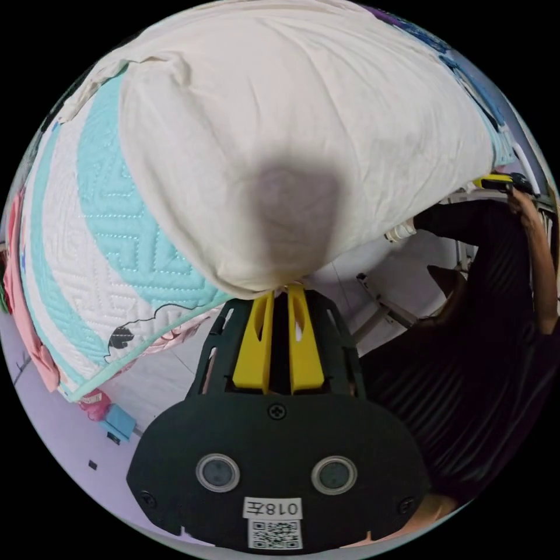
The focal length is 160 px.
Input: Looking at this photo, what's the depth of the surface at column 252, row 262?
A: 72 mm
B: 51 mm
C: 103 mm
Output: C
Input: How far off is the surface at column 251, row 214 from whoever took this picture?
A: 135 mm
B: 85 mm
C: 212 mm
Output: B
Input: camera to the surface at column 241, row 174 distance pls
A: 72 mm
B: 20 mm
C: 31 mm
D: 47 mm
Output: A
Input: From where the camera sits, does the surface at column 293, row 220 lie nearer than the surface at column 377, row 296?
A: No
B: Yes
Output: B
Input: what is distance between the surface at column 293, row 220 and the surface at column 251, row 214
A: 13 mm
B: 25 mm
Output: B
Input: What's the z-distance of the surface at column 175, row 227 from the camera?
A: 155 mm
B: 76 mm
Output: B
